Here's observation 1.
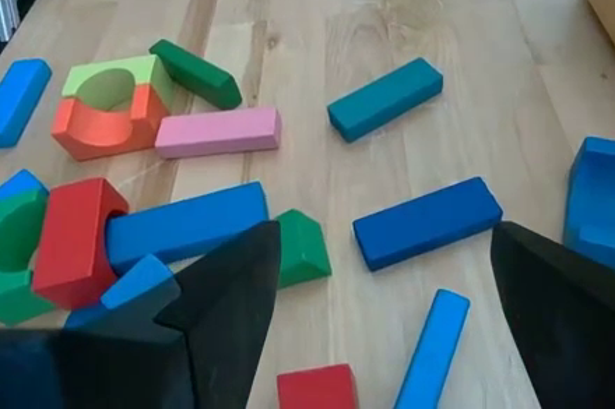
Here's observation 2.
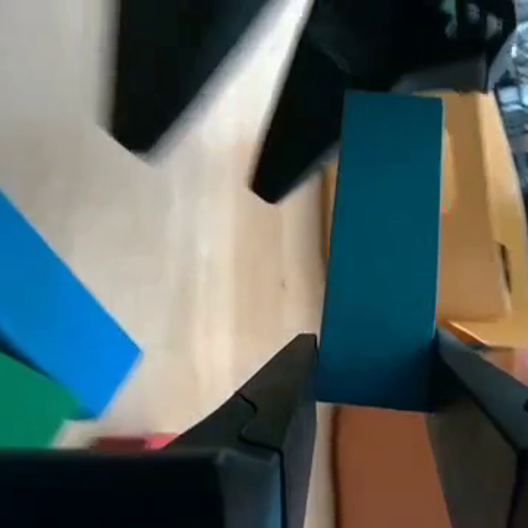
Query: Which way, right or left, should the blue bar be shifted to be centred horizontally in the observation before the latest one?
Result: left
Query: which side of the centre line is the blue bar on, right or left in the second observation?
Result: right
